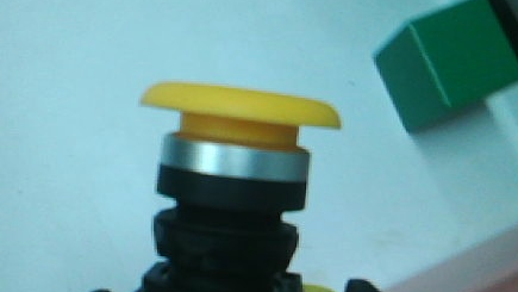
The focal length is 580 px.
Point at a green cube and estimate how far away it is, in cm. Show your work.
Location: (451, 57)
Edges: (425, 15), (466, 106)
Span in the image = √((466 − 425)² + (106 − 15)²) = 100 px
Physical span ≈ 5.1 cm
Distance from the camera = focal length × physical span ÷ span in the image = 580 × 5.1 ÷ 100 = 29.6 cm
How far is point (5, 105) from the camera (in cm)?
31.6
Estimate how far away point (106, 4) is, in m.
0.333
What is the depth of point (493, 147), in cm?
34.5
